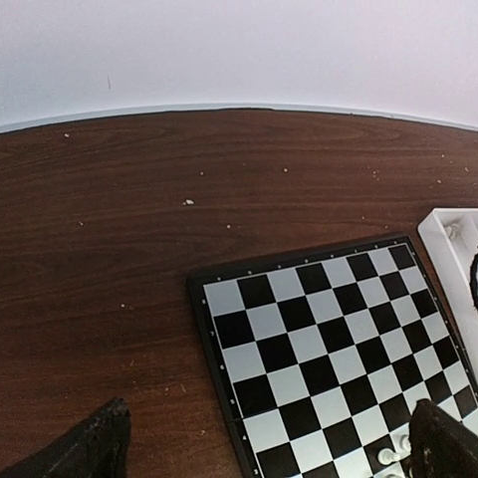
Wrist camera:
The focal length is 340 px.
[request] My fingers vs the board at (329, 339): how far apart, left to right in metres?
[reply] I'd say 0.057 m to the right.
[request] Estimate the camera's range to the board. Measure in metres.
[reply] I'd estimate 0.313 m.
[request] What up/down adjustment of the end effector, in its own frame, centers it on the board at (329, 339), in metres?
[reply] It's 0.122 m down.
